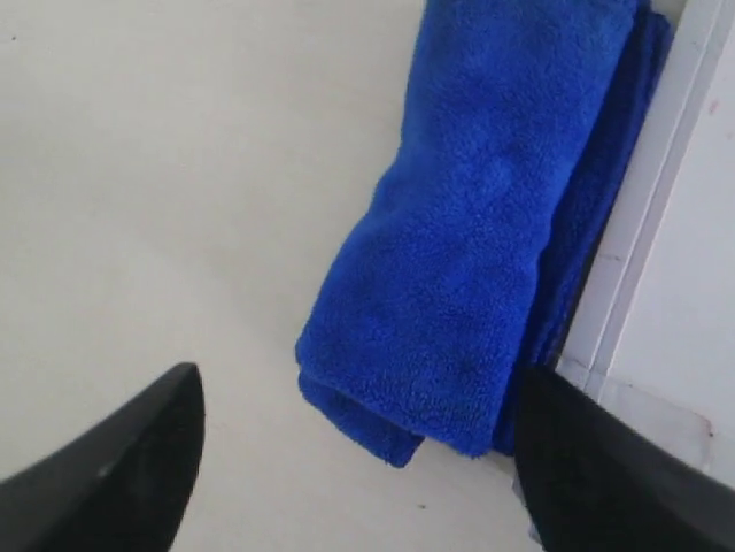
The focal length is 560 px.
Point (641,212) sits 170 mm from the camera.
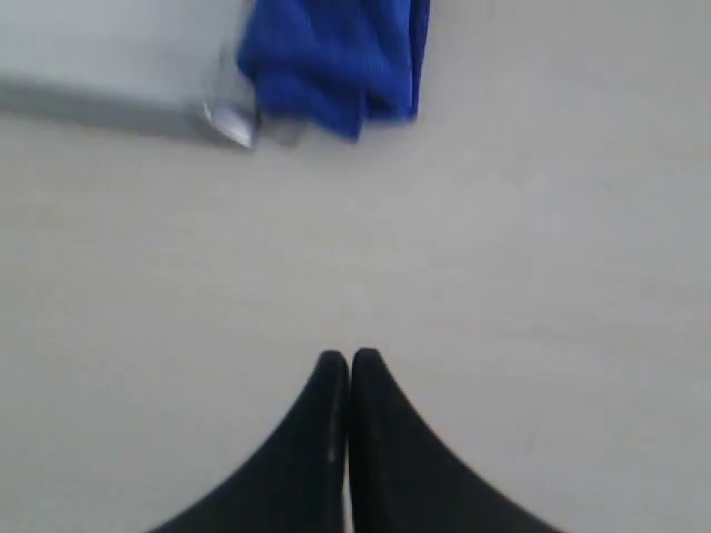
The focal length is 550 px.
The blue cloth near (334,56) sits 238 mm from the camera.
